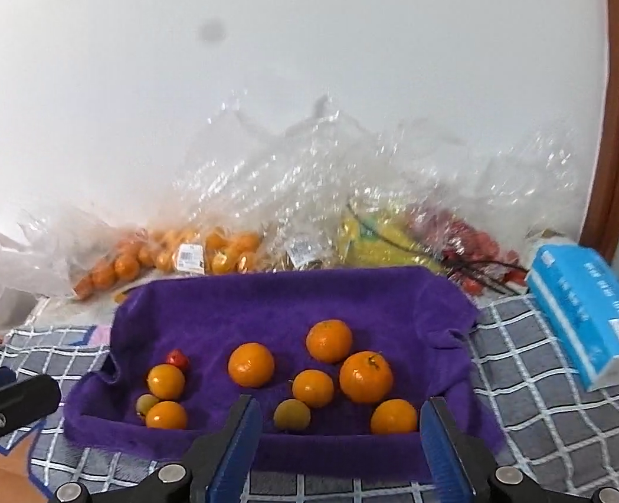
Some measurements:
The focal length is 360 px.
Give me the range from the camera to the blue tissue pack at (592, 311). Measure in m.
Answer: Depth: 0.252 metres.
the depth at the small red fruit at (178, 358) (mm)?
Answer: The camera is 327 millimetres from the small red fruit at (178, 358).
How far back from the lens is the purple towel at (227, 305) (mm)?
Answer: About 407 millimetres.
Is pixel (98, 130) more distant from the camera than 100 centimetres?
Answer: No.
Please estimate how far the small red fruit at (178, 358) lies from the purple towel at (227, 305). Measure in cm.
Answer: Roughly 9.6 centimetres.
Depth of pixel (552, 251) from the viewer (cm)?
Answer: Depth: 32.3 centimetres.
